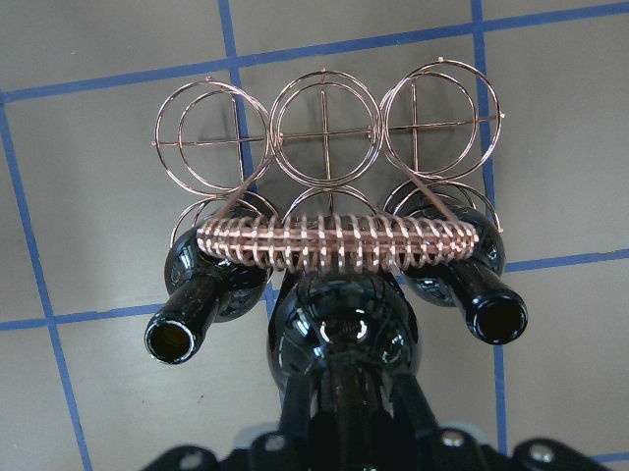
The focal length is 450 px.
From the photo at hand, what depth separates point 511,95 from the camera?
1.446 feet

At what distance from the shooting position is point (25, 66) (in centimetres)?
44.7

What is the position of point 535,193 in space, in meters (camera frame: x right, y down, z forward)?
(0.217, -0.039, 0.458)

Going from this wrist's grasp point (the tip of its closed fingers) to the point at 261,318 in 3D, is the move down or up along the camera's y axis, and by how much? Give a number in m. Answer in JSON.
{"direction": "down", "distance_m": 0.033}

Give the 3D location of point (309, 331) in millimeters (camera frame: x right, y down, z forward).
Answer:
(-4, 39, 181)

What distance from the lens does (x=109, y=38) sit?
17.32 inches

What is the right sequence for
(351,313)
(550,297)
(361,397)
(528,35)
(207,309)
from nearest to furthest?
1. (361,397)
2. (351,313)
3. (207,309)
4. (528,35)
5. (550,297)

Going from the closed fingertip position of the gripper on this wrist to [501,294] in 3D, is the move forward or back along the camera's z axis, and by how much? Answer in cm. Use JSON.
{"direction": "forward", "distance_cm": 5.8}

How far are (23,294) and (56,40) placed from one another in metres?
0.270

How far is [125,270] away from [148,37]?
23.8 centimetres

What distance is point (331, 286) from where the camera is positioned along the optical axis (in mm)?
189

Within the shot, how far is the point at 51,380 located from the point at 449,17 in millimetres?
573

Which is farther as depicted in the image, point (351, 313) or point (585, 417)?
point (585, 417)

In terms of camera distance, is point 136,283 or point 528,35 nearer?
point 528,35

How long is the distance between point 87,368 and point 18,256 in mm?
144

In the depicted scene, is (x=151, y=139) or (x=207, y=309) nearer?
(x=207, y=309)

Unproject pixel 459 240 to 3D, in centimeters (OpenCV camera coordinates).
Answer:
(4.6, 0.3, 14.9)

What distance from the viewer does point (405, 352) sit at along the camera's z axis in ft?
0.589

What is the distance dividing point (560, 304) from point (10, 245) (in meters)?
0.590

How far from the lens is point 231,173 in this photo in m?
0.462

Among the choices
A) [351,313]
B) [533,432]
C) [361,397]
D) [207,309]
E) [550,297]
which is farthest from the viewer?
[533,432]

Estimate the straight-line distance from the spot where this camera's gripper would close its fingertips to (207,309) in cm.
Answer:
11.3

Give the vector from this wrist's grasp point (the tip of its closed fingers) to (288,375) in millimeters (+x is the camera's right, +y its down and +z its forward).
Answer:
(-24, -1, 27)

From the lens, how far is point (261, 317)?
0.492 meters

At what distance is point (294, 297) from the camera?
0.644 ft

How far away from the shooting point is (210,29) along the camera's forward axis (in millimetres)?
436

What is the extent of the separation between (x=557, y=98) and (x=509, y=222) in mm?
128
